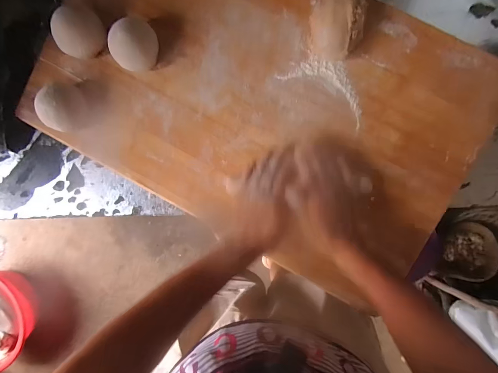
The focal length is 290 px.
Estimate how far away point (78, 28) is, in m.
0.414
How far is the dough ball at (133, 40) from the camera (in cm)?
42.3
